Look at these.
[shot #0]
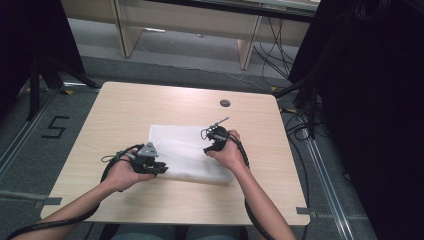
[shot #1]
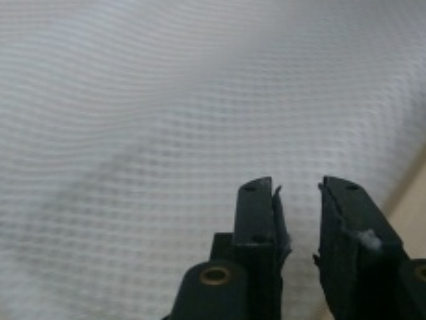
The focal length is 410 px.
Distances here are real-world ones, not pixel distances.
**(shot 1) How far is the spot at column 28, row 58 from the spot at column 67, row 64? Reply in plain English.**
My estimate is 1.9cm.

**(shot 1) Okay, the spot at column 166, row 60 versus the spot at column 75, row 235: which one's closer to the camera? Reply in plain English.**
The spot at column 75, row 235 is nearer the lens.

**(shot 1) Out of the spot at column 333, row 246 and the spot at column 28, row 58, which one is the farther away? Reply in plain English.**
The spot at column 28, row 58 is further.

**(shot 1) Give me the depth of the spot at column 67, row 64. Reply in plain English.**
Approximately 21.2cm.

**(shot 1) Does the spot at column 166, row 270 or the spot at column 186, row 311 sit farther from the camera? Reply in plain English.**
That would be the spot at column 166, row 270.

